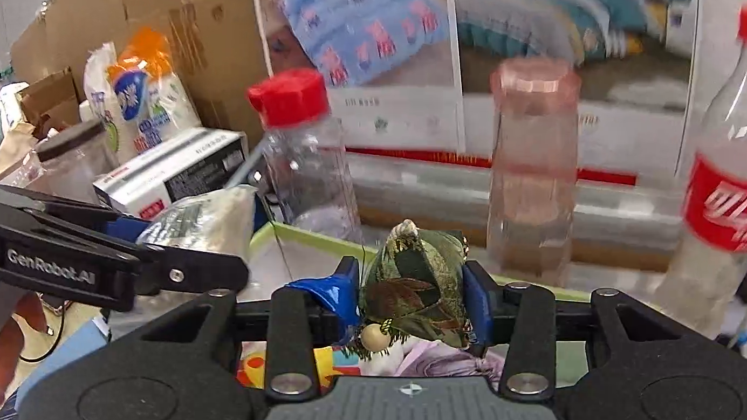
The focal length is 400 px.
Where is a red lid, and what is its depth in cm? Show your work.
Location: (291, 97)
Endpoints: (253, 107), (326, 89)
Span in pixels = sqrt((326 - 253)^2 + (107 - 89)^2) = 75 px
True span: about 5.6 cm
Depth = focal length * true span / span in pixels = 400 * 5.6 / 75 = 29.9 cm
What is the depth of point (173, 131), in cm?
46.4
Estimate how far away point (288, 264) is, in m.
0.310
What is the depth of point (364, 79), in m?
0.373
